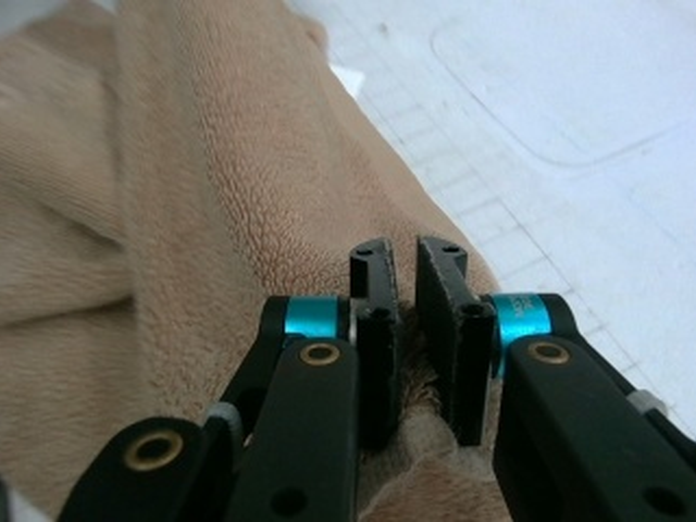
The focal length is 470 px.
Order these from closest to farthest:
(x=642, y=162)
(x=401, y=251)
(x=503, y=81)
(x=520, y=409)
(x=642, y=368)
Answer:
1. (x=520, y=409)
2. (x=401, y=251)
3. (x=642, y=368)
4. (x=642, y=162)
5. (x=503, y=81)

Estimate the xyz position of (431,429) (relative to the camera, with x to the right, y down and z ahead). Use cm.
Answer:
(1.6, 3.2, 9.0)

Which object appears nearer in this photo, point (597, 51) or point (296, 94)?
point (296, 94)

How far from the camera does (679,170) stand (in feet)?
0.79

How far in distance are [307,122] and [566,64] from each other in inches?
8.15

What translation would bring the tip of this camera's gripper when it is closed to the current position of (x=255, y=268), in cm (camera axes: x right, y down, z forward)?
(-3.6, -0.4, 1.8)

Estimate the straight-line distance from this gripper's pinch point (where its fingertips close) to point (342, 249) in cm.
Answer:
3.2

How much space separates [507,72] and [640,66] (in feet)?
0.27

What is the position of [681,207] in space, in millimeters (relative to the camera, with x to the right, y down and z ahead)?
(165, -26, 229)

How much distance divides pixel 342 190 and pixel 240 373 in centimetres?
9.8

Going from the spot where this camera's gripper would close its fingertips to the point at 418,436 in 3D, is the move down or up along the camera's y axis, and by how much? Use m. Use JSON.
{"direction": "down", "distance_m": 0.026}

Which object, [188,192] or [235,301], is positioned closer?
[235,301]

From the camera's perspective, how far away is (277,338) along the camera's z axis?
8.1 cm

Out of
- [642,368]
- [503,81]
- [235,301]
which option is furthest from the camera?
[503,81]

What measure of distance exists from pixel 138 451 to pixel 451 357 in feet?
0.17

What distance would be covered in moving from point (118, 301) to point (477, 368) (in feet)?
0.47

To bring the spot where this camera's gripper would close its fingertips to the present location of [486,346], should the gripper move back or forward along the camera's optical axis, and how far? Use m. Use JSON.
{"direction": "back", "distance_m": 0.032}

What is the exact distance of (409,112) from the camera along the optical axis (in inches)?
10.71

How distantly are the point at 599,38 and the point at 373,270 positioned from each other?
11.67 inches

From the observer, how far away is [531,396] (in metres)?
0.06

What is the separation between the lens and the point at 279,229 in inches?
5.27

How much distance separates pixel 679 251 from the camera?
0.22 m

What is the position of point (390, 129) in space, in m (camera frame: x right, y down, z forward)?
(0.024, -0.074, 0.267)

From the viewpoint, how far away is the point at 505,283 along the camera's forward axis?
212 millimetres

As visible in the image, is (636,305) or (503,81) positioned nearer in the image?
(636,305)

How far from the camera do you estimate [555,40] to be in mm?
301

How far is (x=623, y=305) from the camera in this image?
0.668ft
